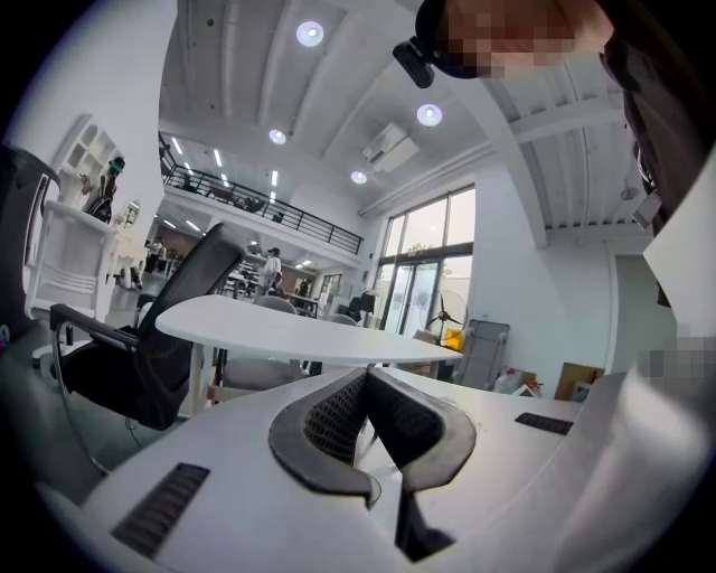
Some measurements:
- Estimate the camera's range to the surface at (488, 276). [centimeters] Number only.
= 245.5
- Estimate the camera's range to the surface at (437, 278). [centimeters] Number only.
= 362.2
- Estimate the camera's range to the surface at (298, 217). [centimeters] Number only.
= 499.9
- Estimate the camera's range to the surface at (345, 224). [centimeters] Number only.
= 581.0
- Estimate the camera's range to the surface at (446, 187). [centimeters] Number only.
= 375.1
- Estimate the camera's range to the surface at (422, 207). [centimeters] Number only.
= 461.9
